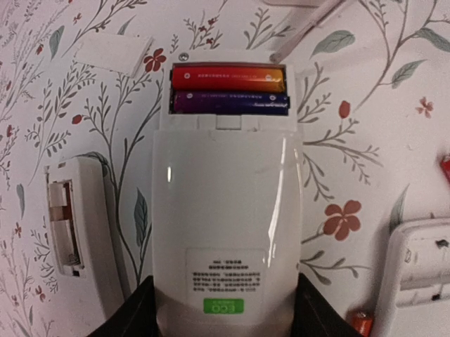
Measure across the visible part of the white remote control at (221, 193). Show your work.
True span ≈ 5.2 cm
Endpoints: (152, 193), (300, 193)
Span in pixels = 300 - 152 = 148 px
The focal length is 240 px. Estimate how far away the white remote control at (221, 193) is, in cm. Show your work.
Depth = focal length × true span / span in pixels = 240 × 5.2 / 148 = 8.4 cm
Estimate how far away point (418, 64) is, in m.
0.09
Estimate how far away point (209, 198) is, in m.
0.08
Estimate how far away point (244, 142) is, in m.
0.08
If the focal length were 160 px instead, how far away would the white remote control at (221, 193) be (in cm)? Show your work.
Depth = focal length × true span / span in pixels = 160 × 5.2 / 148 = 5.6 cm
